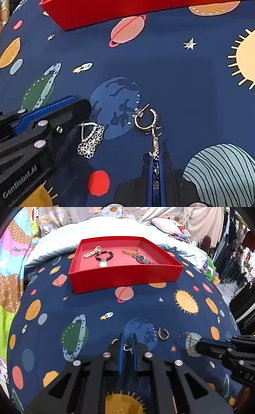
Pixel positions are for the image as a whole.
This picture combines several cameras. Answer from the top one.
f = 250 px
Query: Guess how far the silver drop earring at x=89, y=138 is from the lens. I need it in cm.
Result: Approximately 19.6 cm.
Query: I need the actual distance from the silver drop earring at x=89, y=138 to point x=178, y=44, not the on-screen one. I need it in cm.
Result: Approximately 10.5 cm.
Query: Out of point x=178, y=44 and point x=12, y=173, which is closer in?
Result: Point x=12, y=173.
Query: How much distance separates the camera from point x=123, y=129? I need it in cm.
Result: Approximately 18.5 cm.
Query: what depth is point x=78, y=154 at
I need it in cm.
Result: Approximately 19.4 cm.
Query: Estimate the camera's range to point x=199, y=53. I need it in cm.
Result: Approximately 18.3 cm.
